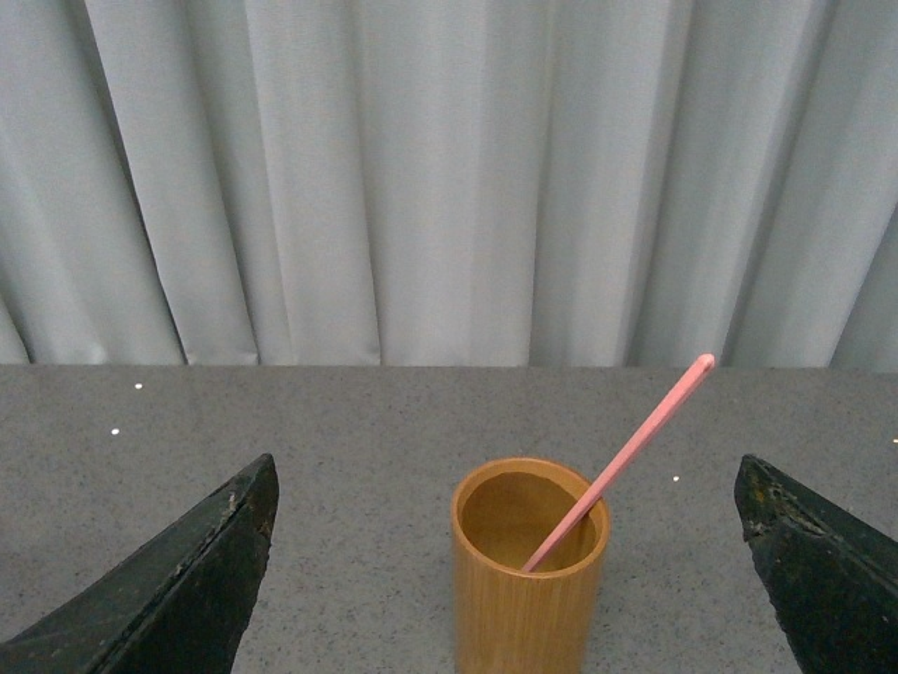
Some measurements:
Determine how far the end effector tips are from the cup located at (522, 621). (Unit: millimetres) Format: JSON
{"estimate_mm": 203}

